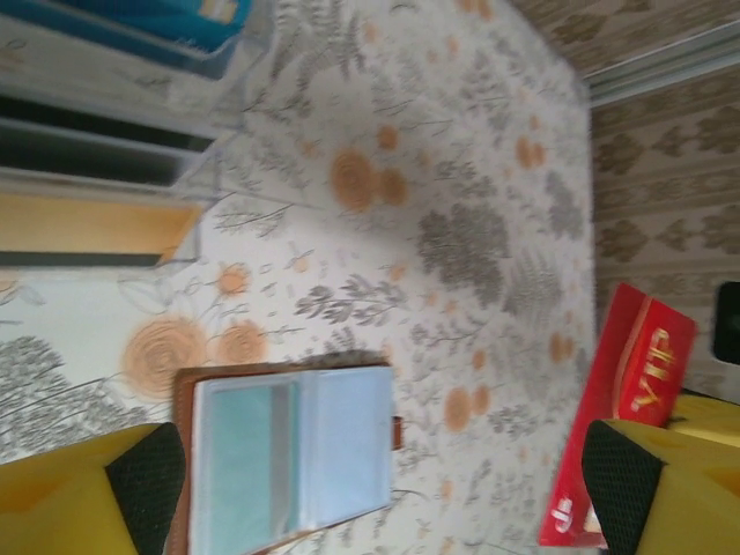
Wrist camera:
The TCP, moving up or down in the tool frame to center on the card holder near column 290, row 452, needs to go 13 cm down.
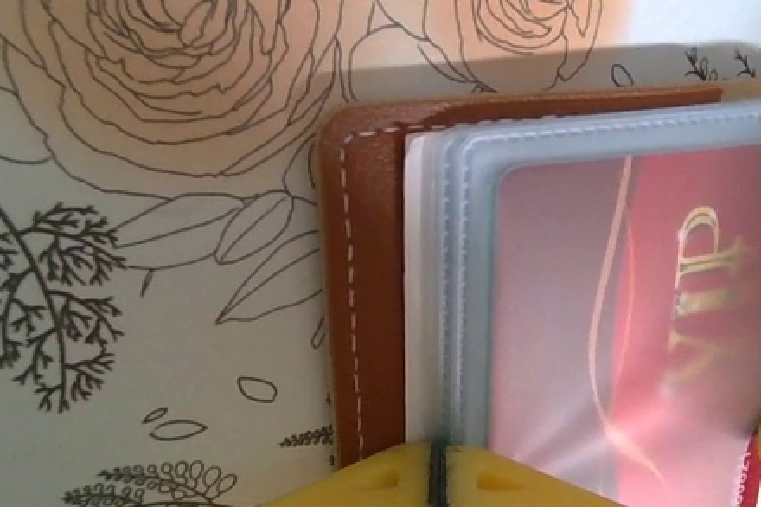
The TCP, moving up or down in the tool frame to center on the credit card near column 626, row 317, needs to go 2 cm up.
